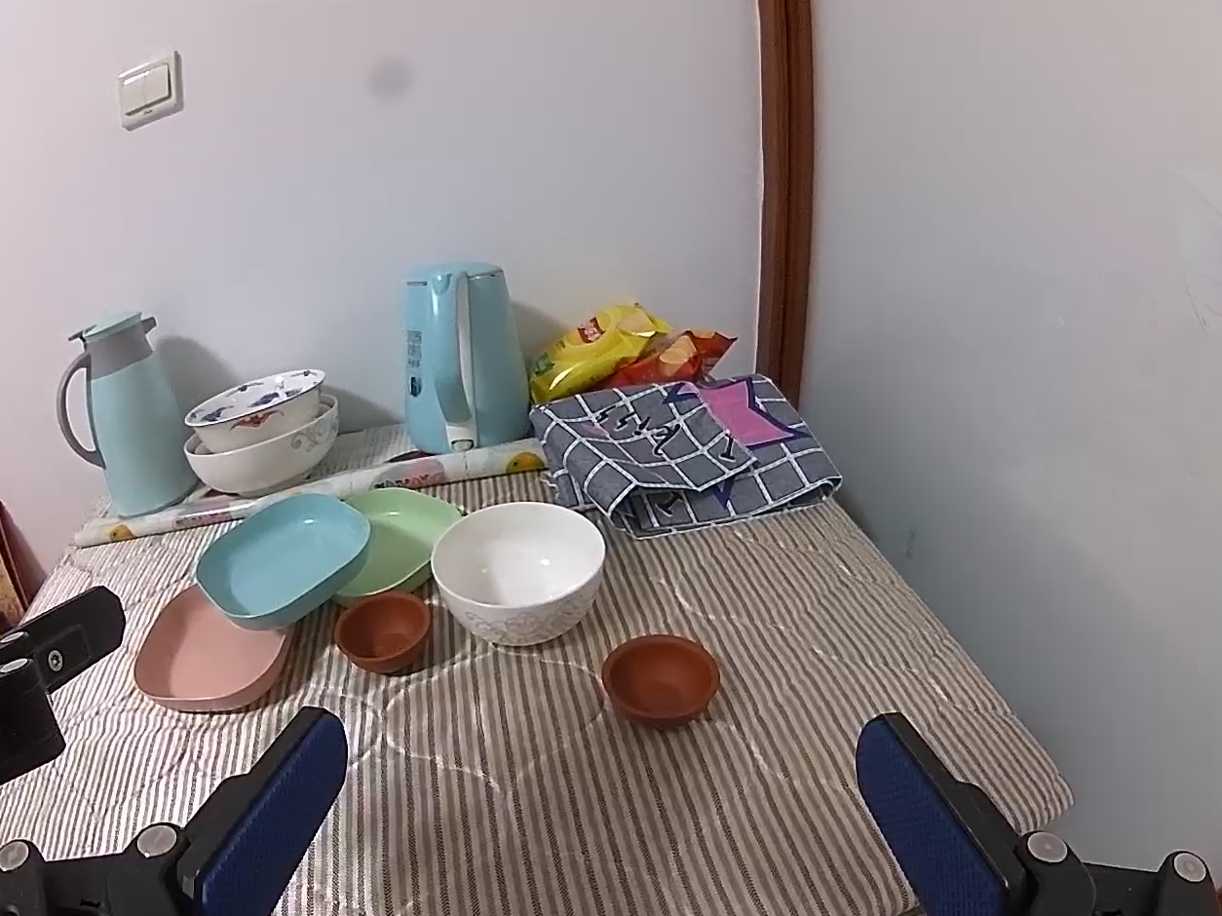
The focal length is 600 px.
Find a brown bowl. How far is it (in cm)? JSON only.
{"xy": [664, 680], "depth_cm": 38.3}
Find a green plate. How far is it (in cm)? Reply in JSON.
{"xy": [408, 522], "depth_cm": 54.1}
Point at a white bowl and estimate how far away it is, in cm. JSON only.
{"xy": [517, 570], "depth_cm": 46.3}
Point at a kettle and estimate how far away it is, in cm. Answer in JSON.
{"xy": [469, 395], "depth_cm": 59.2}
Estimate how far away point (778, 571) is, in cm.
48.7
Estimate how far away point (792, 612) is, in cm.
44.5
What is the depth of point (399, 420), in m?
0.762
